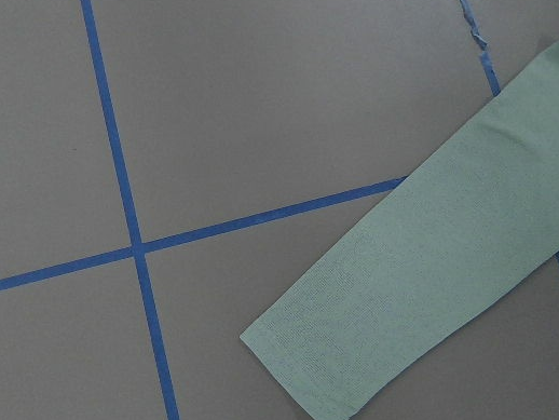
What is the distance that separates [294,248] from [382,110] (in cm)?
17.2

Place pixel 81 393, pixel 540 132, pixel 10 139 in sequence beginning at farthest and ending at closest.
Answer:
pixel 540 132
pixel 10 139
pixel 81 393

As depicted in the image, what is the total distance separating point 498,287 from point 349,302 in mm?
147

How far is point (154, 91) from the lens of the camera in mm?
507

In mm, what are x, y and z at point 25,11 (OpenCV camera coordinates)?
(-265, -207, 515)

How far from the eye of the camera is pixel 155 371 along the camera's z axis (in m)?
0.457

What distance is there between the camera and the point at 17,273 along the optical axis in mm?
465

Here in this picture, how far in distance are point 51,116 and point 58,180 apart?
0.222 ft

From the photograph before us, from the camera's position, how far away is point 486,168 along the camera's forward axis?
0.516 m

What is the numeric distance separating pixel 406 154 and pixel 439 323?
16.8cm

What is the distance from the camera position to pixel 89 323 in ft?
1.513

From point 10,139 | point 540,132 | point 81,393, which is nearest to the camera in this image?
point 81,393

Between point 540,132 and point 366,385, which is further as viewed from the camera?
point 540,132

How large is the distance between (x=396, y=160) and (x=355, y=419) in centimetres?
25.1

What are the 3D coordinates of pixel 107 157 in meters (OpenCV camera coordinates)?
(-0.169, -0.052, 0.491)

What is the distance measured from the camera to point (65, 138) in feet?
1.613

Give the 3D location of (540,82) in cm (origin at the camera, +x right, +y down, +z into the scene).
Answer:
(28.2, -13.8, 54.1)

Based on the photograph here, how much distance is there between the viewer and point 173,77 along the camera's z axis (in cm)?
51.2

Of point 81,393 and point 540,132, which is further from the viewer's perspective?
point 540,132

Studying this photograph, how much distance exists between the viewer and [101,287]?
0.468 m

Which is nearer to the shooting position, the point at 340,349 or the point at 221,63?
the point at 340,349

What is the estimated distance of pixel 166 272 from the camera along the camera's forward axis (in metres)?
0.475

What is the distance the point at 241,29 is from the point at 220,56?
0.125 feet
